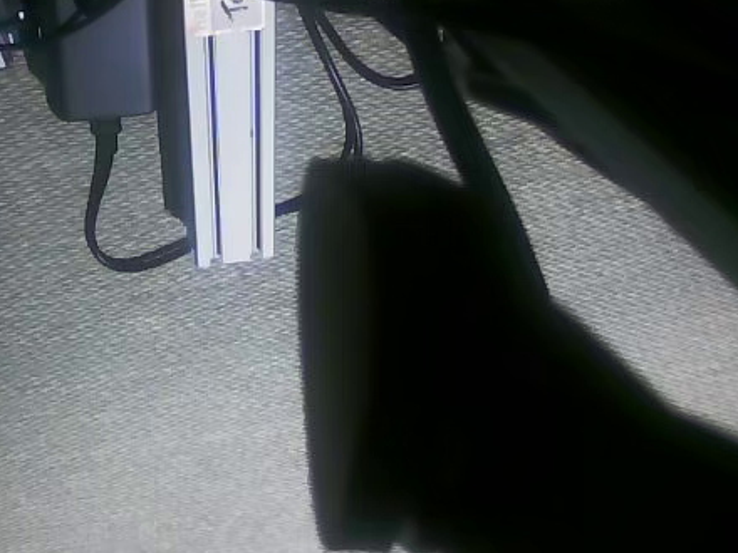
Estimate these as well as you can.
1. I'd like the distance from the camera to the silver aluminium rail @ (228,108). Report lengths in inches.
24.4 inches
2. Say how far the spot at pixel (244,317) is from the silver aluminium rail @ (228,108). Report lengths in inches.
9.8 inches
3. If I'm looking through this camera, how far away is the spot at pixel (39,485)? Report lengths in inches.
34.5 inches
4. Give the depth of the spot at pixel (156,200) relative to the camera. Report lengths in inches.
28.2 inches
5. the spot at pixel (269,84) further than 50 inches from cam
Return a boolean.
False
